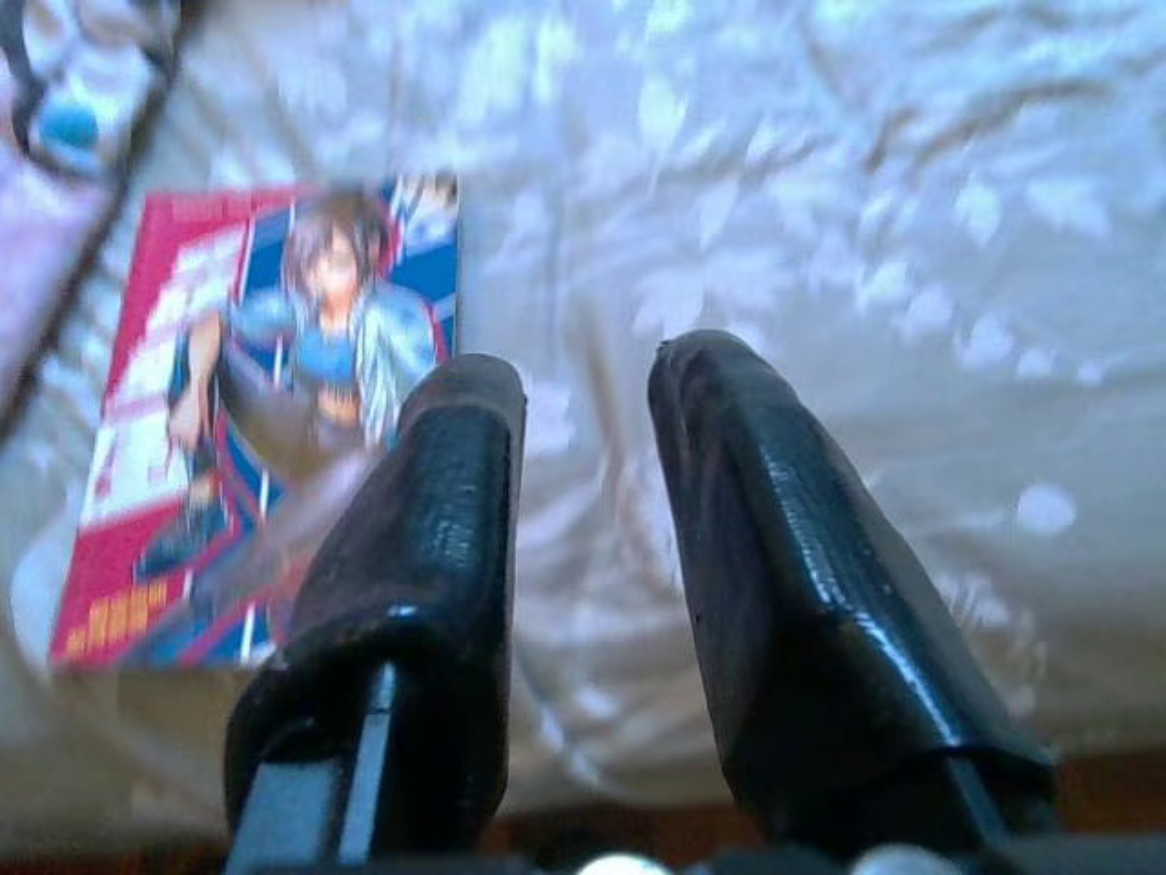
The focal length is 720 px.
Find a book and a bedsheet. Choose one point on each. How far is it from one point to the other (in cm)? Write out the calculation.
Book: at (288, 310), depth ≈ 31.1 cm
Bedsheet: at (908, 195), depth ≈ 33.9 cm
Gap across the image ≈ 28.8 cm
Depth gap = 33.9 − 31.1 = 2.8 cm
Straight-line distance = √(gap across the image² + depth gap²) = √(28.8² + 2.8²) = 28.9 cm
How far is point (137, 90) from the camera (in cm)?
33.9
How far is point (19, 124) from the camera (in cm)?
32.8
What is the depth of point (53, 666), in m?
0.27
